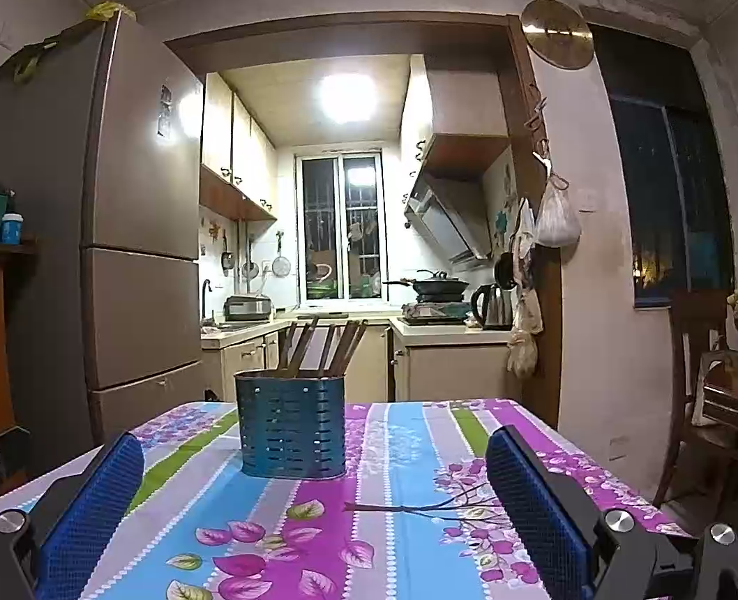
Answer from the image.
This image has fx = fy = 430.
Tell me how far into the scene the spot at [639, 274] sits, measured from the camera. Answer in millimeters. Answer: 1552
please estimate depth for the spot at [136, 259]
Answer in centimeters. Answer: 103.6
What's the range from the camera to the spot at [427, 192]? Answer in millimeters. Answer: 2559
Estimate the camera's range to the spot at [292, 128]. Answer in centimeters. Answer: 329.6
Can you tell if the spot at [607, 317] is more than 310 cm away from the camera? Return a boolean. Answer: false
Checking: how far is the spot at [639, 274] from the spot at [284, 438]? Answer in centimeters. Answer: 164.2
